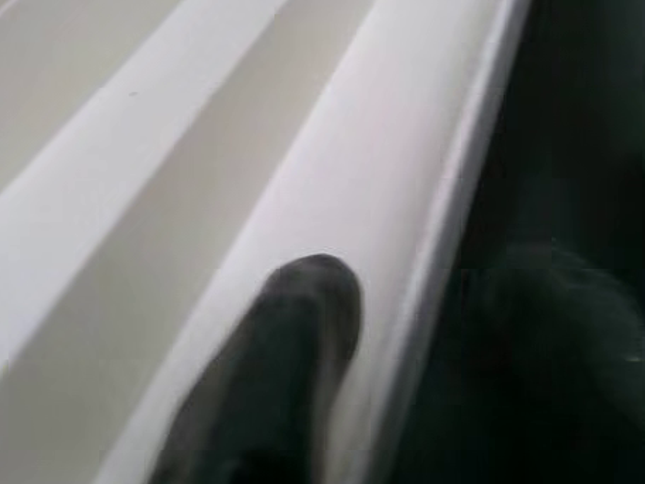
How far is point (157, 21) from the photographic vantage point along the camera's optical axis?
0.202m

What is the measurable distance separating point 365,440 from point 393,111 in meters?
0.085

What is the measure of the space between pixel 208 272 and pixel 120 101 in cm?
6.1

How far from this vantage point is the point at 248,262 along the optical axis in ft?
0.477

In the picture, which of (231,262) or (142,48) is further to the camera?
(142,48)

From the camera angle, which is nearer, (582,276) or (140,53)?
(582,276)

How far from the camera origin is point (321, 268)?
0.086 meters

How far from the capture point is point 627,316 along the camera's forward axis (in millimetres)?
67

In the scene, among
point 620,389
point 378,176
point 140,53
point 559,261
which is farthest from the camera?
point 140,53

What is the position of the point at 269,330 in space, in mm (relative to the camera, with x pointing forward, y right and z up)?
(71, -6, -11)

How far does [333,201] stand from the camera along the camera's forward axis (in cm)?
13.9

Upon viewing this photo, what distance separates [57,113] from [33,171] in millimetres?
19

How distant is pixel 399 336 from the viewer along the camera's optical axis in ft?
0.313

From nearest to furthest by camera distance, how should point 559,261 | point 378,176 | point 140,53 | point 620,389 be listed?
point 620,389 → point 559,261 → point 378,176 → point 140,53

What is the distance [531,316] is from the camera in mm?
75

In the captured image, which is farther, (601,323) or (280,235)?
(280,235)

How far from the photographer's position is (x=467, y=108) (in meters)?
0.123

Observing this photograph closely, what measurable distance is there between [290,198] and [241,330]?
7.4cm

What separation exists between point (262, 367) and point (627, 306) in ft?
0.149

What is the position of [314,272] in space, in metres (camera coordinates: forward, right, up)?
(0.084, -0.001, -0.004)

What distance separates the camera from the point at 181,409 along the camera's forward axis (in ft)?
0.226

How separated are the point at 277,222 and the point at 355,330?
0.060m

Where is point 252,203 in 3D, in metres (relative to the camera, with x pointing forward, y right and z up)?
(0.145, -0.017, 0.010)
